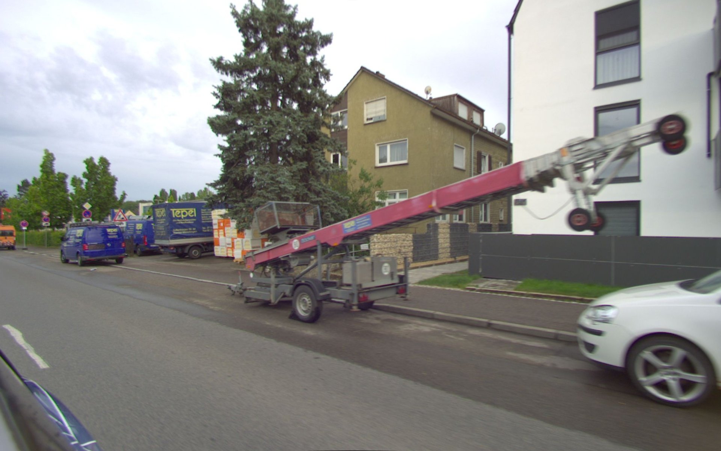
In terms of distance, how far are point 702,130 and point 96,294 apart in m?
16.4

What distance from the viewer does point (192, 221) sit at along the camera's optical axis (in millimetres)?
20236

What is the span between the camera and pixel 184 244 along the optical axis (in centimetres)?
1990

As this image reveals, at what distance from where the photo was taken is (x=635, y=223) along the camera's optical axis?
1079 centimetres

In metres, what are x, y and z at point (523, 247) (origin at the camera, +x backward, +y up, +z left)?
(-9.10, -0.56, -4.09)

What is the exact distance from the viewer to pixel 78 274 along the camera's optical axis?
15507mm

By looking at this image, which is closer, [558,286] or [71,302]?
[558,286]

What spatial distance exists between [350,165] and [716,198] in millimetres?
17272

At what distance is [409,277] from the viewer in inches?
267

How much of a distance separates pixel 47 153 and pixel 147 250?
2944 centimetres

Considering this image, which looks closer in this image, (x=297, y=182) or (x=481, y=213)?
(x=297, y=182)

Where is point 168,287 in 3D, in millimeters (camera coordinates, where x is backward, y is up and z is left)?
(-11370, -1868, 5648)

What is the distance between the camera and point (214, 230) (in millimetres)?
20112

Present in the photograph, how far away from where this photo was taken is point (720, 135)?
9494mm

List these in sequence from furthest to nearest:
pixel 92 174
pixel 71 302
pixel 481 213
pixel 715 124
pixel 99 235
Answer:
pixel 92 174
pixel 481 213
pixel 99 235
pixel 715 124
pixel 71 302

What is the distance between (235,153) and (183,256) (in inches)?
406

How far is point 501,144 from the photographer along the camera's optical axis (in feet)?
89.9

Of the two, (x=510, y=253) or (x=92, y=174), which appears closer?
(x=510, y=253)

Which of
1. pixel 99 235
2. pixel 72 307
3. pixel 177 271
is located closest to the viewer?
pixel 72 307

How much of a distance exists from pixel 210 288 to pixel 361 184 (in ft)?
44.6

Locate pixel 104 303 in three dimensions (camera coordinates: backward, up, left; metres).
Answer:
(-8.50, -1.76, 5.67)

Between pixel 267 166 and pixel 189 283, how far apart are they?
4903mm

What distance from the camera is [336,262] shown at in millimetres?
6977
